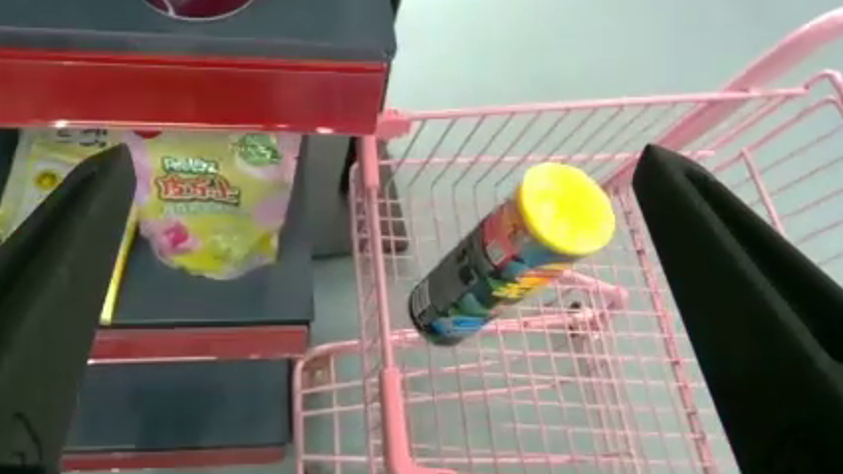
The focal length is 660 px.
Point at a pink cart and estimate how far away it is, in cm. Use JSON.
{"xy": [542, 427], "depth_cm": 113.5}
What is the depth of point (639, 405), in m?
1.167
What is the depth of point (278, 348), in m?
0.704
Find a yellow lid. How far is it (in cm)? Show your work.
Location: (564, 203)
Endpoints: (528, 172), (602, 247)
Size in the image = √((602 - 528)² + (247 - 172)²) = 105 px
Physical size ≈ 6.8 cm
Distance from the camera = focal length × physical size / size in the image = 660 × 6.8 / 105 = 42.7 cm
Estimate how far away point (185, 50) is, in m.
0.316
